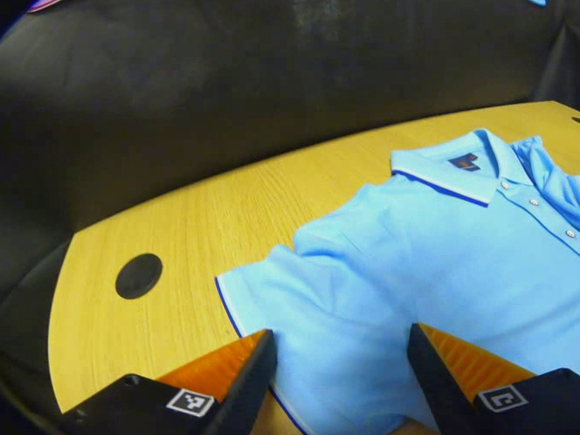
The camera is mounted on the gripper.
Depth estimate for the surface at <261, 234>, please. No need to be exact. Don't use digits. Twenty-two centimetres.
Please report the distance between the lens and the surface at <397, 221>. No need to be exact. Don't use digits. Twenty centimetres.
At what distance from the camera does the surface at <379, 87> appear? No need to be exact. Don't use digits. Twenty-nine centimetres.
